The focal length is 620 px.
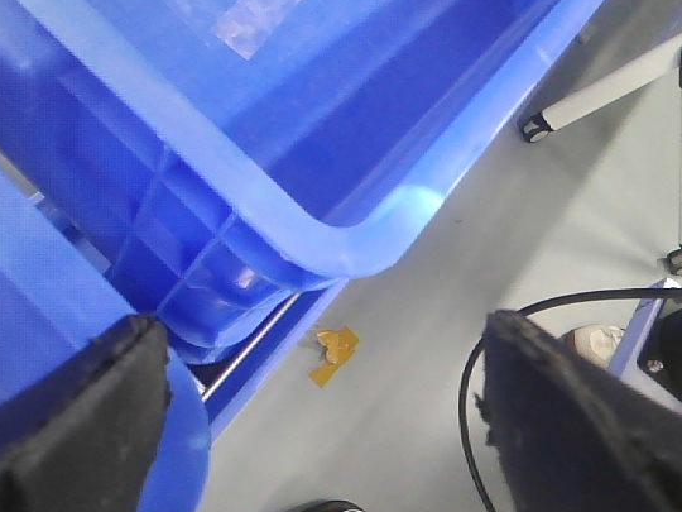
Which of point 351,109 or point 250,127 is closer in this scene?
point 250,127

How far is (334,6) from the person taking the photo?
1.452ft

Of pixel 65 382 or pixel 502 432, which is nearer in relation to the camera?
pixel 65 382

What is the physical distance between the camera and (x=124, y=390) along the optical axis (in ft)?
0.31

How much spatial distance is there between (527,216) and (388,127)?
1003mm

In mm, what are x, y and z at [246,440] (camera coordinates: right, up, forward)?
(-142, -277, 956)

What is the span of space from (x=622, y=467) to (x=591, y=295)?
35.4 cm

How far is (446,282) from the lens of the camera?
3.949 ft

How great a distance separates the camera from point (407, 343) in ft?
3.66

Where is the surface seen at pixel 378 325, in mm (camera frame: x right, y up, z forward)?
(66, -122, 1111)

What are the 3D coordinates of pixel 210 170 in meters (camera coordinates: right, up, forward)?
(-0.036, 0.023, 0.167)

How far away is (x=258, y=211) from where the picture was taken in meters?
0.17

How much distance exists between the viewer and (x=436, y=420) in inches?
42.36

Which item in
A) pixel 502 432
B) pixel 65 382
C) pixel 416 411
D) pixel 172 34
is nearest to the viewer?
pixel 65 382

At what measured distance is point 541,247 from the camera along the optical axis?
1.33 m

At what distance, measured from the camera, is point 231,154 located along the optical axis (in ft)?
0.56

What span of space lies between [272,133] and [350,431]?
730 millimetres

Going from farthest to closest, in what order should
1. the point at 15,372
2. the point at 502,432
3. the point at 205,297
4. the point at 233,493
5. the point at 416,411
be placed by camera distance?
the point at 416,411 > the point at 233,493 > the point at 205,297 > the point at 15,372 > the point at 502,432

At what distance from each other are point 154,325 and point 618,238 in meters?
1.47

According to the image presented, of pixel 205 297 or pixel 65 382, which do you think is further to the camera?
pixel 205 297

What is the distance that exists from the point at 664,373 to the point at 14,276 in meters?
0.41

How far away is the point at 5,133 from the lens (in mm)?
212

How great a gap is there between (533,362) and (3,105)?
18.0 cm
